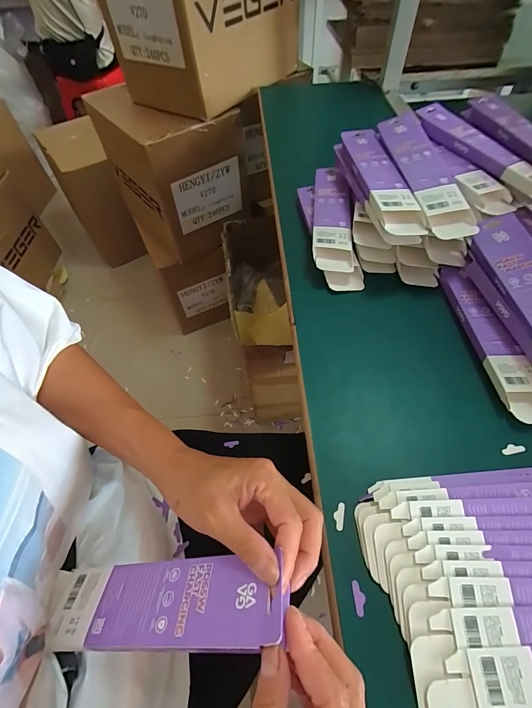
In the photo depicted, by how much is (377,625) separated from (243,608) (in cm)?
38.2

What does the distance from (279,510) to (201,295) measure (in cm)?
105.4

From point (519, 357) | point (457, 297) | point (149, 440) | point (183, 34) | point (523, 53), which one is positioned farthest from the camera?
point (523, 53)

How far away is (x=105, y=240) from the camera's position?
4.777ft

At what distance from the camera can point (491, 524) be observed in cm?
25.9

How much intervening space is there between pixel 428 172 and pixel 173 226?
72.2 cm

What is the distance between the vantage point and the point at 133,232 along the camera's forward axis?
1362 millimetres

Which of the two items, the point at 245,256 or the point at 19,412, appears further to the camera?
the point at 245,256

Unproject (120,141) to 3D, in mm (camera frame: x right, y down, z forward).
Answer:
(-381, -558, 855)

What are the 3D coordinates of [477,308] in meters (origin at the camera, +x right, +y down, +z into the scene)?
(0.249, -0.053, 0.382)

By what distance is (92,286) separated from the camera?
151.7 centimetres

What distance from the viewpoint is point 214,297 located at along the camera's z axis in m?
1.234

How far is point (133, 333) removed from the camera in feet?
4.471

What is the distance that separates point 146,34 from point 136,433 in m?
0.909

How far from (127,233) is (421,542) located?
1.487 m

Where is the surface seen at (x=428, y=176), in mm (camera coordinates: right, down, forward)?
(202, -222, 405)

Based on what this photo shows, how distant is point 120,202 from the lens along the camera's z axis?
1.261m

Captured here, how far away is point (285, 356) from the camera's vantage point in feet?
2.507

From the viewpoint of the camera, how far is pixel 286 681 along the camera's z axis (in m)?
0.179

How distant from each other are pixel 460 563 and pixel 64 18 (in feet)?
7.963

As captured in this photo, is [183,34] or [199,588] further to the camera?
[183,34]

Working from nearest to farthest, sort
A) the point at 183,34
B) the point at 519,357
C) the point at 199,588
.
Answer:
the point at 199,588
the point at 519,357
the point at 183,34

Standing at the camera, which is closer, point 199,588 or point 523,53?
point 199,588
